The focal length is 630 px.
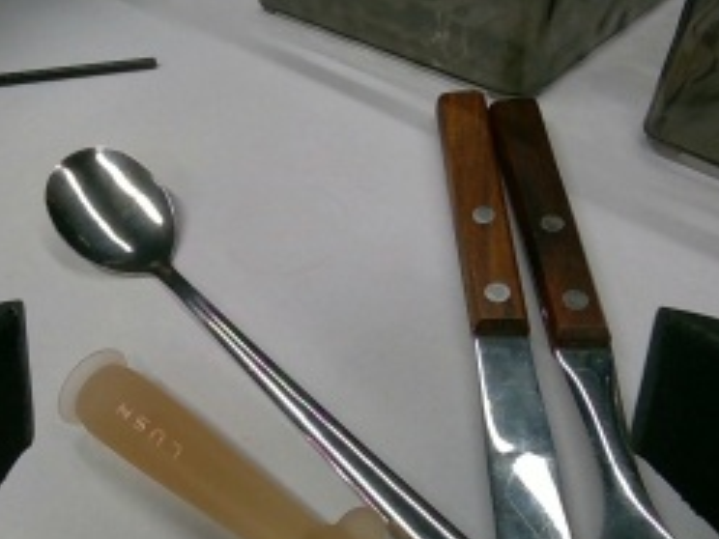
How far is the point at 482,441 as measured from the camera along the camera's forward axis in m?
0.145

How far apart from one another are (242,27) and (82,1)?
0.111m

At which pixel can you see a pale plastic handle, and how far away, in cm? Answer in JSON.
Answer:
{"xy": [218, 485], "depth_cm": 12.6}

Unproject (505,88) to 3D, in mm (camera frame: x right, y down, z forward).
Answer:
(50, -63, 228)

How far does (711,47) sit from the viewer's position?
0.599ft

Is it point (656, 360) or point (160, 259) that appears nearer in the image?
point (656, 360)

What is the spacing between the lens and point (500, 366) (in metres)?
0.153

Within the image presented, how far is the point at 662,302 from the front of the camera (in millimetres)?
169

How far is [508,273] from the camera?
0.166 m

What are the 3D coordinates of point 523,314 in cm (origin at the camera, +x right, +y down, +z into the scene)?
(3.8, 1.1, 15.8)

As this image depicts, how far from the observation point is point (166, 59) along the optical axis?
0.905ft

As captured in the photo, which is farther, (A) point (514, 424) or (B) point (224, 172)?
(B) point (224, 172)

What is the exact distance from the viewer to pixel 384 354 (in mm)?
161

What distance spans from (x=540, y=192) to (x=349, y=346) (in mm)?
70

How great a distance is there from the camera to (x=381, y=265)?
0.182 m

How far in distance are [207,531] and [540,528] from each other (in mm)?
68

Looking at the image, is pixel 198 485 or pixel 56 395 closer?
pixel 198 485

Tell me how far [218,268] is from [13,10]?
0.256m
